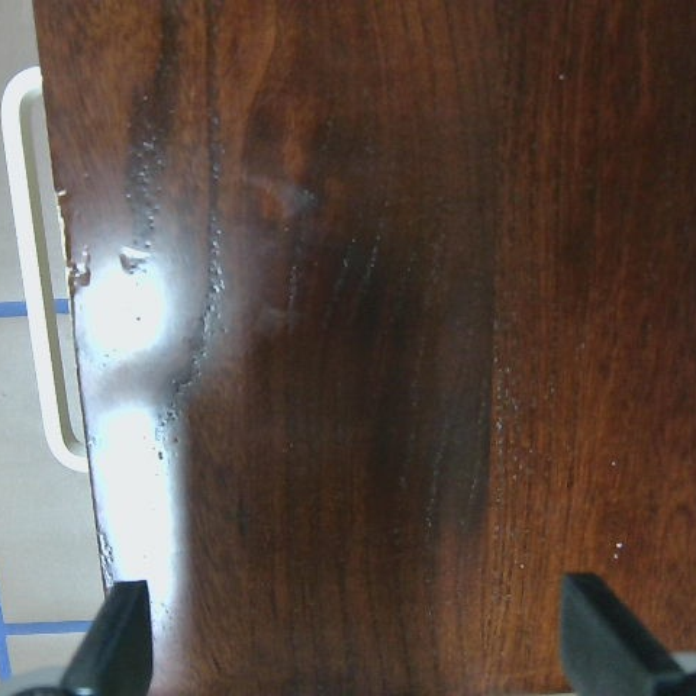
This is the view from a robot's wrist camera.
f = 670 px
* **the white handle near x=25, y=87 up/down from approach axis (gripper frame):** 0.15 m up
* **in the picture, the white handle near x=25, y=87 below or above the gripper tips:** above
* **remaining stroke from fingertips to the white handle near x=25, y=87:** 0.12 m
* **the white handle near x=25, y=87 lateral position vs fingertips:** 0.12 m to the left
